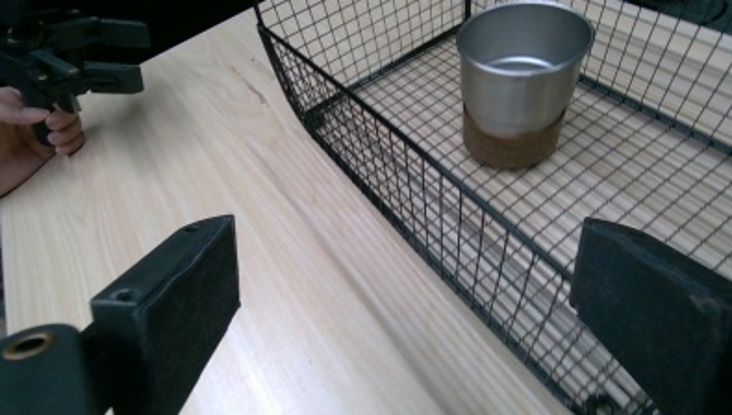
does the point at <619, 188> exceed 12 centimetres in distance from the camera
Return a boolean. -> True
Is it the point at <360, 4> or the point at <369, 330> that's closer to the camera? -> The point at <369, 330>.
which is deeper the point at <25, 162> or the brushed silver metal cup at <523, 78> -> The point at <25, 162>.
